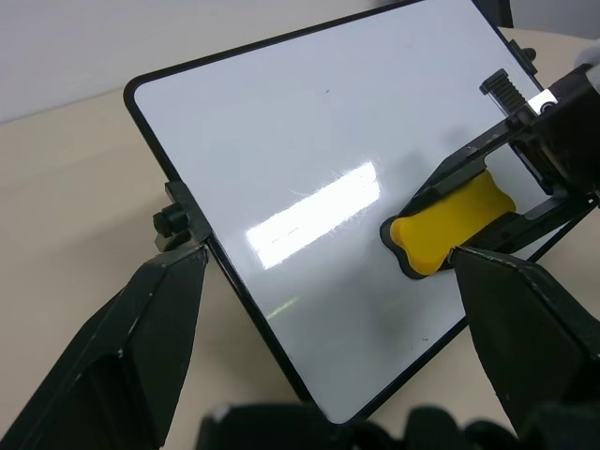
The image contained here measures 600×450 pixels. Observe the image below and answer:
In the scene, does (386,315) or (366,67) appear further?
(366,67)

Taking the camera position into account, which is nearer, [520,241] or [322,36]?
[520,241]

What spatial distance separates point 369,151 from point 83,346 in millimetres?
185

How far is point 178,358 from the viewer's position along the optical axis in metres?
0.080

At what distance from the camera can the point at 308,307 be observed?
0.177 m

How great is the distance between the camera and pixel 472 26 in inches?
11.14

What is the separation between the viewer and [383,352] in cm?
18.1

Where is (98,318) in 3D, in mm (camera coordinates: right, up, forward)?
(-35, -16, 65)

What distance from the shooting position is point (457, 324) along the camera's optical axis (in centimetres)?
19.7

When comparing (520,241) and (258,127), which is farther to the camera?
(258,127)

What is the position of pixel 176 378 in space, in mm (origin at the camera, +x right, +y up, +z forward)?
(-26, -33, 79)

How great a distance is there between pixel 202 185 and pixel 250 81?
2.76 inches

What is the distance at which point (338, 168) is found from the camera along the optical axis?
0.678 ft

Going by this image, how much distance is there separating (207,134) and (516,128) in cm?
14.7

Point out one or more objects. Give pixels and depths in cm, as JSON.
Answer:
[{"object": "yellow eraser", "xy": [455, 220], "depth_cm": 18.2}, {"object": "small knob", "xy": [172, 222], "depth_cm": 16.8}]

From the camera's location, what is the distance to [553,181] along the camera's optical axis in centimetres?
16.7

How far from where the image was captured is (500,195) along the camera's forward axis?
0.184m

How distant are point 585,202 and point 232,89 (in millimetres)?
179
